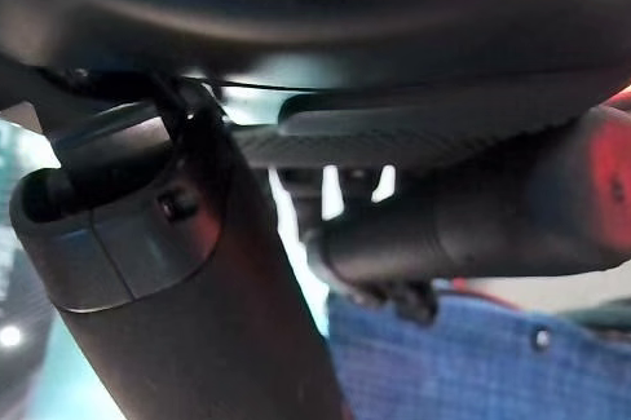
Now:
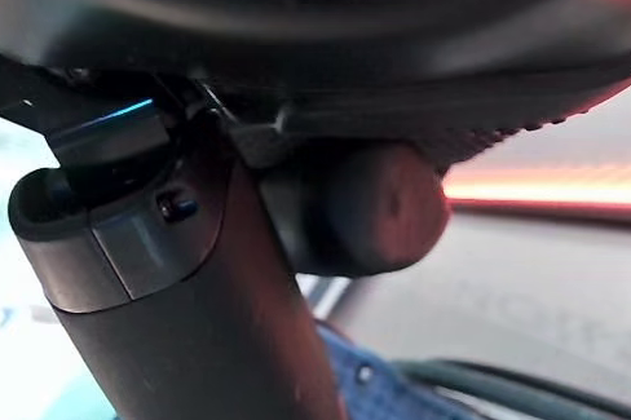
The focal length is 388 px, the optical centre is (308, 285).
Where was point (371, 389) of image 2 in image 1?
[553, 353]
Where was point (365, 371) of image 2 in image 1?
[541, 335]
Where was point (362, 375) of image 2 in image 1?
[539, 340]
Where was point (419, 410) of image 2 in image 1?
[618, 364]
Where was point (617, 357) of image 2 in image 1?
out of view
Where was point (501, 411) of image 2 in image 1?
out of view
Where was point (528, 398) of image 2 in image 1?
out of view
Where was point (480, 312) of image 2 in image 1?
out of view
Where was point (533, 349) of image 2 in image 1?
out of view
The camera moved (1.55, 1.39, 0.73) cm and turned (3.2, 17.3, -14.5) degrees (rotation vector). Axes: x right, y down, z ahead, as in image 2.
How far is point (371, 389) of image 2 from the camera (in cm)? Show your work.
Same point in image 1: (553, 353)
Lens distortion: small
Corrected for the turn = (553, 353) rotated by (-3.2, -17.3, 14.5) degrees = (391, 405)
Disparity in x = 391 - 371 = 20 px
Pixels from centre = 391 - 308 = 83 px
Depth = (focal length · move right - pixels from centre · move ahead) / disparity = (388 · 1.55 - 83 · 0.73) / 20 = (601.4 - 60.59) / 20 = 540.81 / 20 = 27.0 cm
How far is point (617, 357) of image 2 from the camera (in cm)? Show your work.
Same point in image 1: out of view, so can't triangulate
Depth ≈ 66.4 cm
